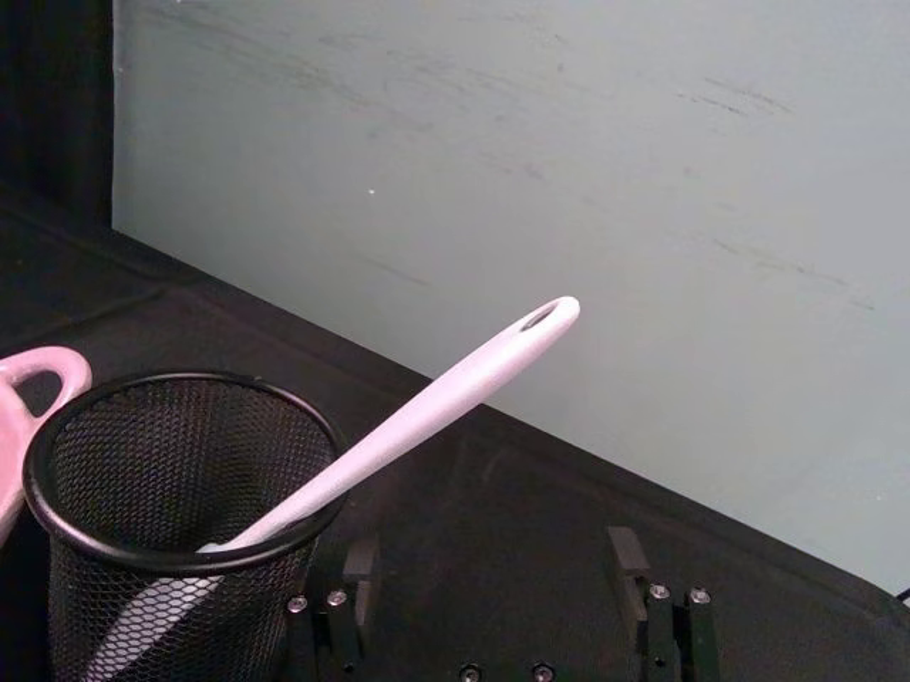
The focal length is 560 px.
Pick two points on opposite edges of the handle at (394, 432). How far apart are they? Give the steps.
Real size: about 1.0 cm
Edge pixels: (385, 420), (407, 450)
Size in pixels = sqrt((407 - 385)^2 + (450 - 420)^2) = 37 px
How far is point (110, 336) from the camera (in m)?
0.369
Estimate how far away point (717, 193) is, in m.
0.616
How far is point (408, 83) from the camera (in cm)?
67.5
